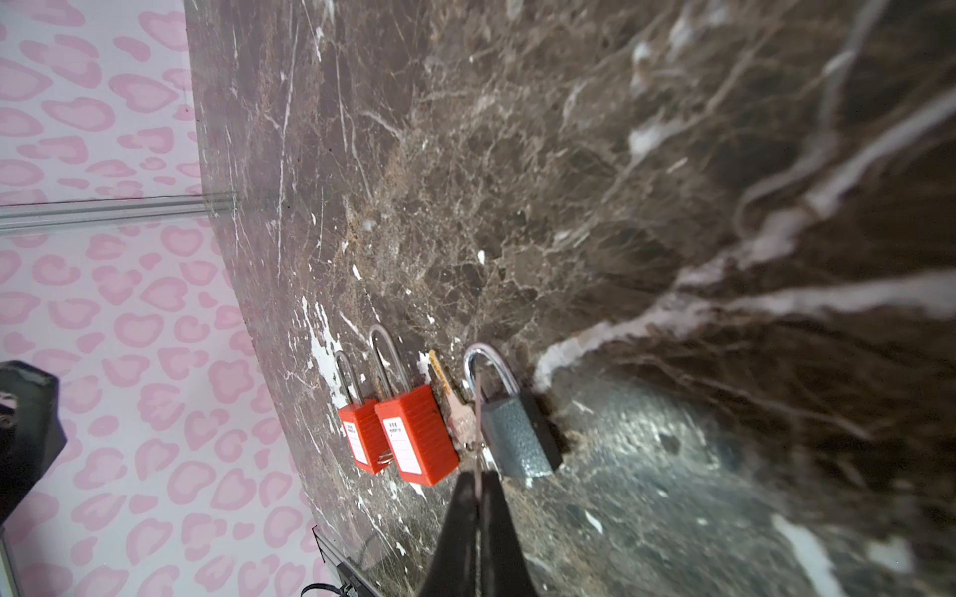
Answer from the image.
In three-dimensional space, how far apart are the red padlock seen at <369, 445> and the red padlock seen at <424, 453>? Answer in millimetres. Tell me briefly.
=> That's roughly 85 mm.
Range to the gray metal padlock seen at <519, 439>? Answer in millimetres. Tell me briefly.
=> Around 123 mm.
